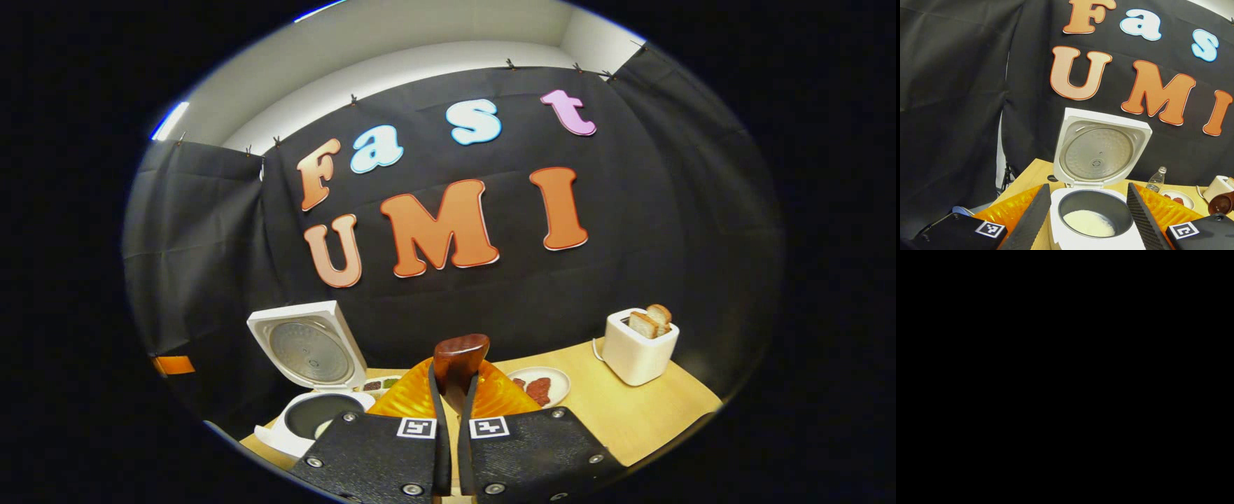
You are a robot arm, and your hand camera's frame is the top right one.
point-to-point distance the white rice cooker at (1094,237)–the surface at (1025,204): 25.1 cm
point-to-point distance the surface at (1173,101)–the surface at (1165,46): 34.1 cm
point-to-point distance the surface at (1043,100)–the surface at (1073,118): 63.2 cm
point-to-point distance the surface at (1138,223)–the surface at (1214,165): 107.7 cm
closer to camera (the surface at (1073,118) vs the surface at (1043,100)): the surface at (1073,118)
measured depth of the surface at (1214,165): 70.0 cm
